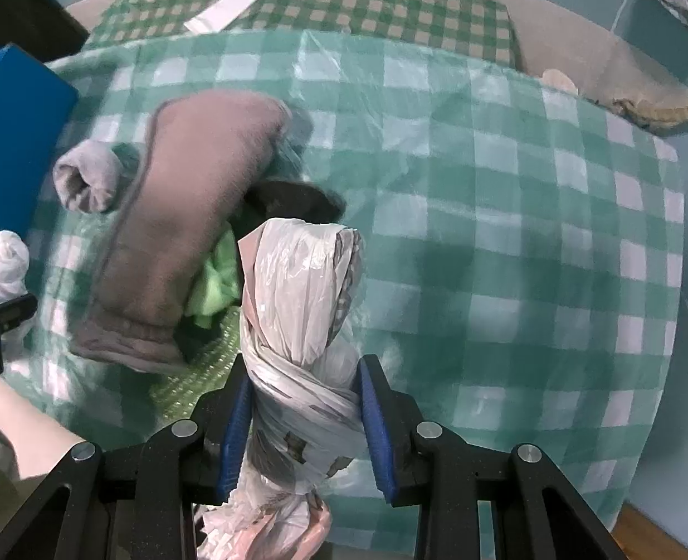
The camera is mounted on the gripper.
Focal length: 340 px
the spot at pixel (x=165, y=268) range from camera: 16.5 centimeters
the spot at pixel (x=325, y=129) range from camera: 22.8 centimeters
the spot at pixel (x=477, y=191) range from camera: 22.0 centimeters
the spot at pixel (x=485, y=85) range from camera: 22.7 centimeters
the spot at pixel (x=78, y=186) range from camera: 20.2 centimeters
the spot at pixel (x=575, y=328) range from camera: 20.9 centimeters
